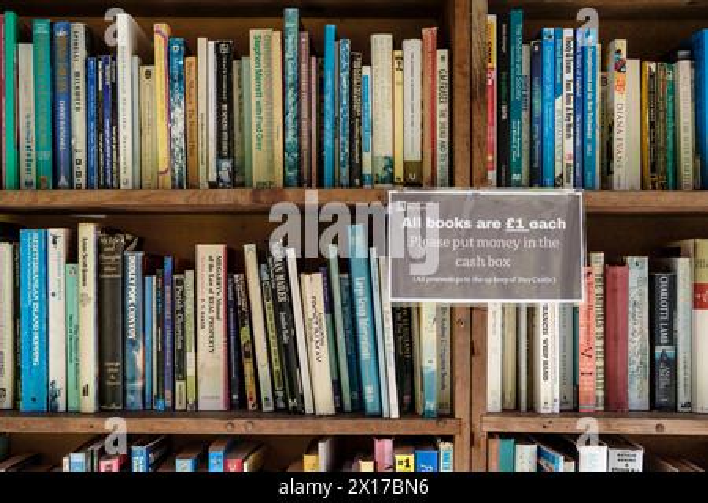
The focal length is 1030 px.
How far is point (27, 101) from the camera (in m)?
1.380
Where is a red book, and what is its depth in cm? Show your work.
Location: (615, 337)
Endpoints: (615, 266), (615, 411)
Size in pixels = 411 - 266 = 145 px
True size ≈ 19.3 cm
Distance from the camera = focal length · true size / size in pixels = 1030 · 19.3 / 145 = 137.1 cm
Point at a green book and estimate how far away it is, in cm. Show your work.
Location: (43, 101)
Endpoints: (41, 19), (44, 187)
Size in pixels = √((44 - 41)² + (187 - 19)²) = 168 px
True size ≈ 22.5 cm
Distance from the camera = focal length · true size / size in pixels = 1030 · 22.5 / 168 = 137.9 cm
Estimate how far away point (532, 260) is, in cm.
132.5
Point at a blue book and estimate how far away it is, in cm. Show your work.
Location: (364, 319)
Endpoints: (356, 225), (373, 414)
Size in pixels = √((373 - 356)² + (414 - 225)²) = 190 px
True size ≈ 25.1 cm
Distance from the camera = focal length · true size / size in pixels = 1030 · 25.1 / 190 = 136.1 cm
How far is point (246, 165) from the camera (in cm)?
139.3
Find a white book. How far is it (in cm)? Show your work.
Location: (88, 316)
Endpoints: (87, 223), (88, 412)
Size in pixels = √((88 - 87)² + (412 - 223)²) = 189 px
True size ≈ 25.1 cm
Distance from the camera = focal length · true size / size in pixels = 1030 · 25.1 / 189 = 136.8 cm
